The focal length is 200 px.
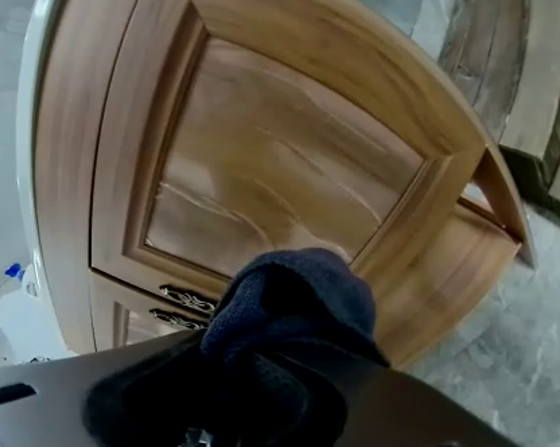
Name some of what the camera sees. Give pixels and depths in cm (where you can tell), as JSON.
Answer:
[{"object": "cabinet door", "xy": [268, 152], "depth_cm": 13.5}, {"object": "dark blue cloth", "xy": [298, 294]}]

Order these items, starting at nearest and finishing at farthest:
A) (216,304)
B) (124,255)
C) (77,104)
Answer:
(77,104) < (124,255) < (216,304)

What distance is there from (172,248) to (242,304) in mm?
106

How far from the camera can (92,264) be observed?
14.3cm

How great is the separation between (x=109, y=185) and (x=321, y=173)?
15.8cm

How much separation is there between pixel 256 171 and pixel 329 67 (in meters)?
0.08

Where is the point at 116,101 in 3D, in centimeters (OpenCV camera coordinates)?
(-10.1, -8.4, 9.3)

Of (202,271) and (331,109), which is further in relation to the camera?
(202,271)

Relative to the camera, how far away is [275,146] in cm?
13.3

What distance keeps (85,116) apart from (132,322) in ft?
0.77

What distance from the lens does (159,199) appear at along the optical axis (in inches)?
5.34

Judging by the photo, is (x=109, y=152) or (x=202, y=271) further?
(x=202, y=271)

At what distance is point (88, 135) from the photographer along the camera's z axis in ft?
0.32

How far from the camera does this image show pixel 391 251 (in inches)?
7.24

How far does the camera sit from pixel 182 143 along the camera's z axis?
0.399 feet

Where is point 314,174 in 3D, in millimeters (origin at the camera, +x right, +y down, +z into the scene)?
(25, -35, 146)

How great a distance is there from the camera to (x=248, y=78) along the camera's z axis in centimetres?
11.1

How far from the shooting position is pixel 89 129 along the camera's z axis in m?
0.10
